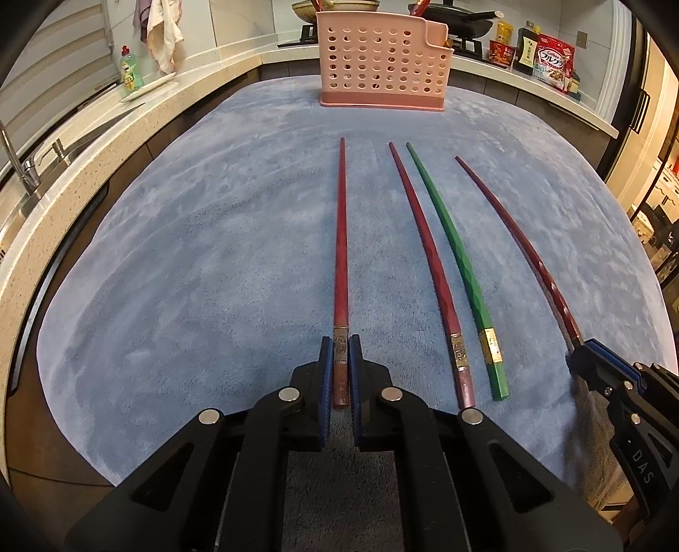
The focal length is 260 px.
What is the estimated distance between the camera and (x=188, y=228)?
174 mm

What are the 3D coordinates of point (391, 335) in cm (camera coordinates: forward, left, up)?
(12.9, -2.6, -3.0)

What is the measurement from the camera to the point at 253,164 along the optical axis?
8.61 inches

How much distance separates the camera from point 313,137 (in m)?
0.245

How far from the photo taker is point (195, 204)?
19.0 centimetres

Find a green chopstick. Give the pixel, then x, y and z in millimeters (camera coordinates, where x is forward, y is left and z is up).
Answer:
(460,254), at (154, -77, 13)

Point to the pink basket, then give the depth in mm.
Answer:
(382, 63), 252 mm

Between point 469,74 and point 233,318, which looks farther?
point 469,74

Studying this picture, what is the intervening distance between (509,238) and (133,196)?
36.1 cm

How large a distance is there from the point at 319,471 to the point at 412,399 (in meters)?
0.062

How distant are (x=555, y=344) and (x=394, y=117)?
0.302 meters

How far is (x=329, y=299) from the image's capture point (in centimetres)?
14.1

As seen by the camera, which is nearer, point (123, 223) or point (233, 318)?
point (233, 318)

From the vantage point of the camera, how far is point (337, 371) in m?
0.118

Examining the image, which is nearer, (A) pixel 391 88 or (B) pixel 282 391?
(B) pixel 282 391

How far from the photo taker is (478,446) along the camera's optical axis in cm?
4.9

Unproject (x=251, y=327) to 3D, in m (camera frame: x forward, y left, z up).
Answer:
(0.131, 0.047, -0.028)

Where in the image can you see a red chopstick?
(340, 254)

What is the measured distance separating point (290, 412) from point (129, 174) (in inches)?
15.45

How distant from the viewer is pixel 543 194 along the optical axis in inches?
7.99
